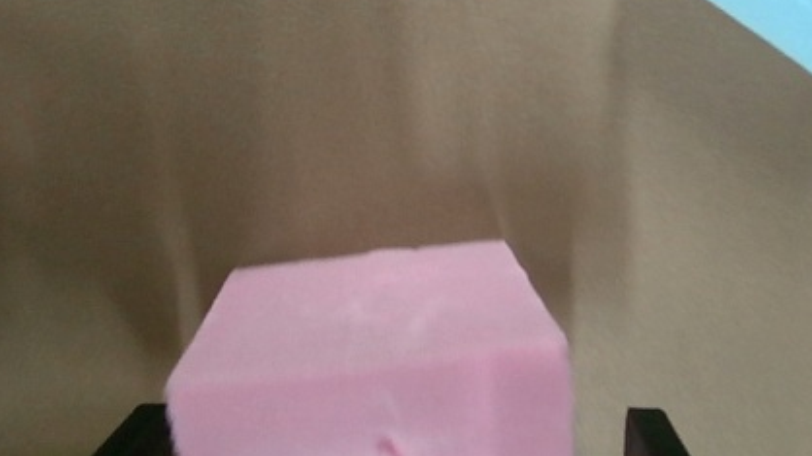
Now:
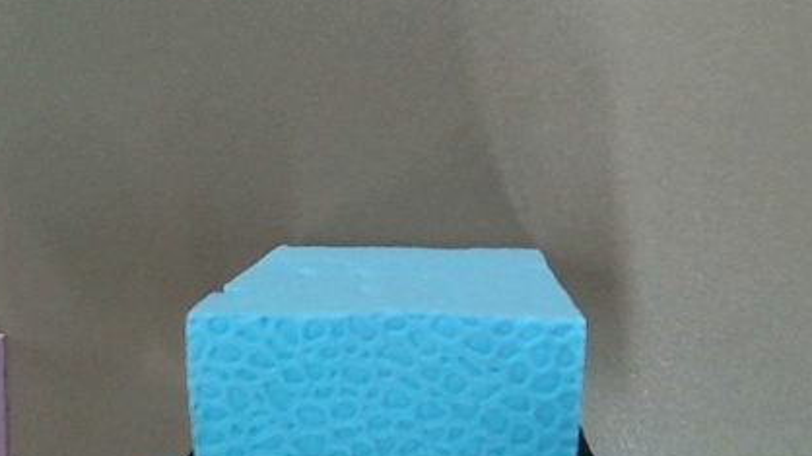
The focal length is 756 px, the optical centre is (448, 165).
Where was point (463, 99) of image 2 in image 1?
out of view
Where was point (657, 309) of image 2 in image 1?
out of view
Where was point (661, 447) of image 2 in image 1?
[629, 131]
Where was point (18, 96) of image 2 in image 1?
out of view
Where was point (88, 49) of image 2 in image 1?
out of view
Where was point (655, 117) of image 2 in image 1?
out of view
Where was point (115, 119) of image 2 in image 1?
out of view
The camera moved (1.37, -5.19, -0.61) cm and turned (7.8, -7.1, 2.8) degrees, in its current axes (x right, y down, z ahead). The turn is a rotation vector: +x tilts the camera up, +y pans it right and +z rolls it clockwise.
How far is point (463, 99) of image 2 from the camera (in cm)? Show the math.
In image 1: out of view, so can't triangulate
Depth by eye: about 17.2 cm
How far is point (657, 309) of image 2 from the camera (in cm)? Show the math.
In image 1: out of view, so can't triangulate
Depth by eye: about 17.2 cm
